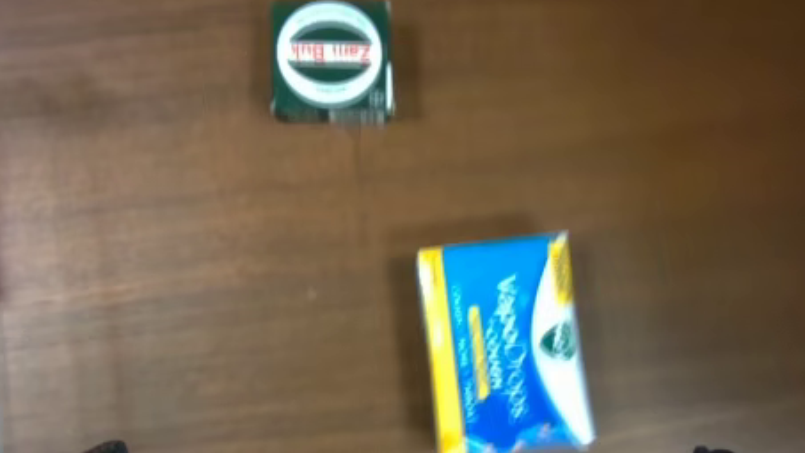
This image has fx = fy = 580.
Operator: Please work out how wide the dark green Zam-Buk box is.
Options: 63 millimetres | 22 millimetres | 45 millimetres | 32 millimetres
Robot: 63 millimetres
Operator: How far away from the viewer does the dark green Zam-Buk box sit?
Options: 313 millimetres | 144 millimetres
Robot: 313 millimetres
